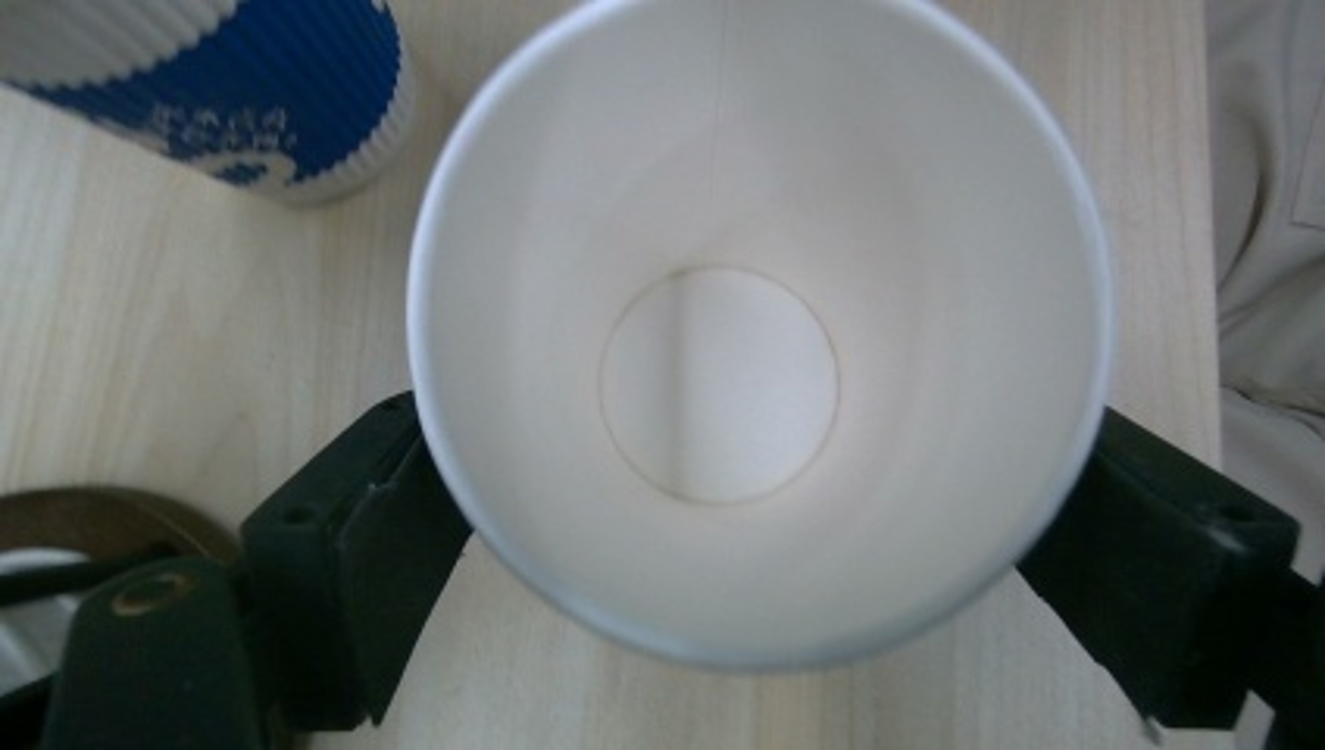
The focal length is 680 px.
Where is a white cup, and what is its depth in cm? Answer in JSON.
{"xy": [760, 267], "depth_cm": 14.2}
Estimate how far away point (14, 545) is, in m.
0.153
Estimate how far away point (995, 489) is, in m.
0.073
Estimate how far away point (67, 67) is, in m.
0.101
